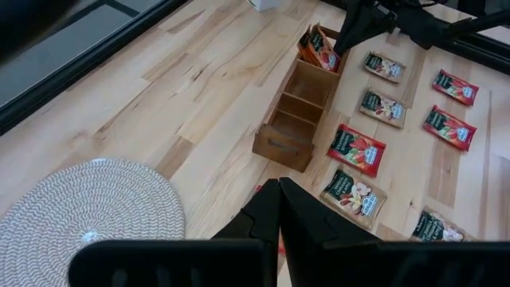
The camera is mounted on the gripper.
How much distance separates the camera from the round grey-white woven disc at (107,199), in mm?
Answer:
About 305 millimetres.
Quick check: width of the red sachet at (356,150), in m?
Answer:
About 0.071 metres.
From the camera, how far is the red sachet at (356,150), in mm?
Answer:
About 383 millimetres.
